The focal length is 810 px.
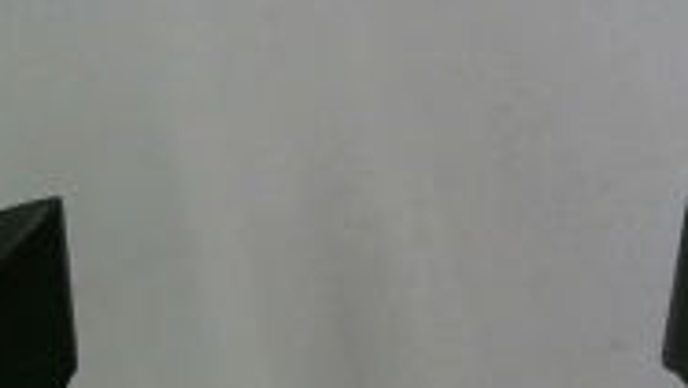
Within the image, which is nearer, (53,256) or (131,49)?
(53,256)

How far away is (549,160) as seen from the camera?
0.22 metres

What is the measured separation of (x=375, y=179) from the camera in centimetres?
21.8

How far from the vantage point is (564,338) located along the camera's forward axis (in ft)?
0.69

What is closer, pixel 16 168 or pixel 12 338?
pixel 12 338

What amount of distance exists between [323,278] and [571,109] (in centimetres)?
8.2

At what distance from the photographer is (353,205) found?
0.709 feet

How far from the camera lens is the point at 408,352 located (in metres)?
0.21

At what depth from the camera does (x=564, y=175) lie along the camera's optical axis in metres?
0.22

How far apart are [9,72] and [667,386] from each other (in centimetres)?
19.6

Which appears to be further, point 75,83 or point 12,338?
point 75,83

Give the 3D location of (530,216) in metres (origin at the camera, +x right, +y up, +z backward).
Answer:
(0.049, -0.006, -0.216)

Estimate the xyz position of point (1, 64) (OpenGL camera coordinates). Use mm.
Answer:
(-98, 37, -224)

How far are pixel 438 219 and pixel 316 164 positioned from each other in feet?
0.12

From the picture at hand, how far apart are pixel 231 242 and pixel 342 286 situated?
0.104ft

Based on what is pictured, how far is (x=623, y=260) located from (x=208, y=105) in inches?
4.65

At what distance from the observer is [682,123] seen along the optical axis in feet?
0.73

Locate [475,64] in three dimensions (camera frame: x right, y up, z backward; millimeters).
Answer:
(36, 36, -226)

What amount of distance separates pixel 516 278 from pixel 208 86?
0.10 metres

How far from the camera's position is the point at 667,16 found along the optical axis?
0.755 ft

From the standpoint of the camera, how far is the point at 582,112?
0.22 metres
